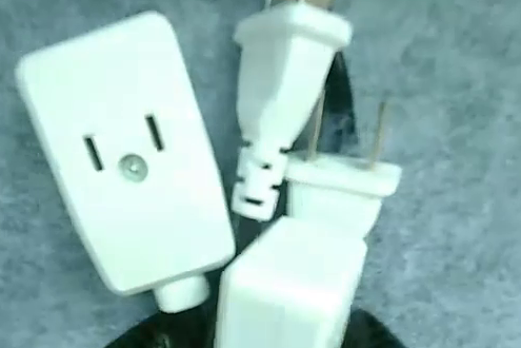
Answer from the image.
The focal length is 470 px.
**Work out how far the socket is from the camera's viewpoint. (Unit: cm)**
8.8 cm

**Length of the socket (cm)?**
5.5 cm

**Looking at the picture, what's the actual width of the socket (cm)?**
2.9 cm

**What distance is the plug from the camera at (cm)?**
8.0 cm

